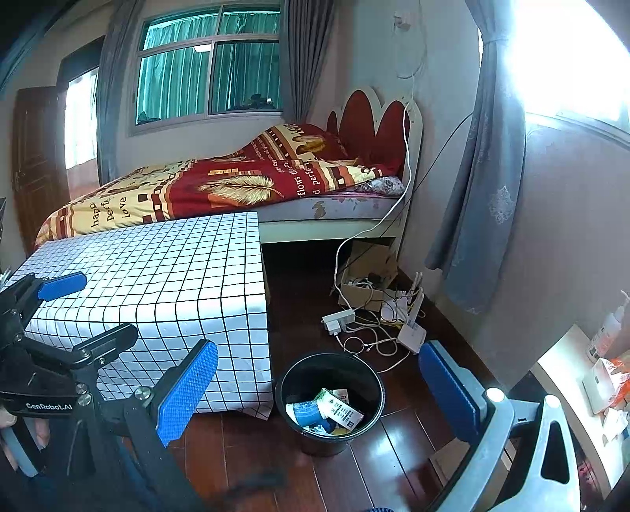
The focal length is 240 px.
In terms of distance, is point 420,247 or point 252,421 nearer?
point 252,421

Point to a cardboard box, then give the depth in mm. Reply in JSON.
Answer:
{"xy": [368, 276], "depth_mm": 1250}

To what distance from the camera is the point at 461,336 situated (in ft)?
2.79

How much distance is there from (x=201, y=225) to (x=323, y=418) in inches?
26.84

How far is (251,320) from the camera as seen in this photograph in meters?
0.44

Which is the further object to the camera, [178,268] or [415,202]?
[415,202]

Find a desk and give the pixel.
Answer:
(567, 374)

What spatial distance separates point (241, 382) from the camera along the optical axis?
1.656 ft

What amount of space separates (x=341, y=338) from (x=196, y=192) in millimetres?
809

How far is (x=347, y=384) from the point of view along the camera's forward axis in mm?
605

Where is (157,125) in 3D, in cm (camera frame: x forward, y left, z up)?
(163.5, 155.7, 142.4)

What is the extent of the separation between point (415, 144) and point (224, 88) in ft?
6.52

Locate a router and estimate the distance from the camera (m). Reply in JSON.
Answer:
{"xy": [412, 335], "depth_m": 0.910}

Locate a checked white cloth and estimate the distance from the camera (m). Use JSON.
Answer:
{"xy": [158, 284], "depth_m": 0.444}

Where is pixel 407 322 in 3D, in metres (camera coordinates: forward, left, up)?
(0.949, -0.375, -0.214)

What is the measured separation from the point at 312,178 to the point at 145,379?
918 mm

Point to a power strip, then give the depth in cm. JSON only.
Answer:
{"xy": [339, 317], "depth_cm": 95.9}

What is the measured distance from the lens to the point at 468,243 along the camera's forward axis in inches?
24.23

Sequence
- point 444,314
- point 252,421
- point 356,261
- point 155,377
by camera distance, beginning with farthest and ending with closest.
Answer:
point 356,261
point 444,314
point 252,421
point 155,377

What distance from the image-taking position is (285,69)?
1.64 metres

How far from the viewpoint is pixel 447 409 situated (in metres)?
0.08

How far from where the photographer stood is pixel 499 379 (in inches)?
25.01
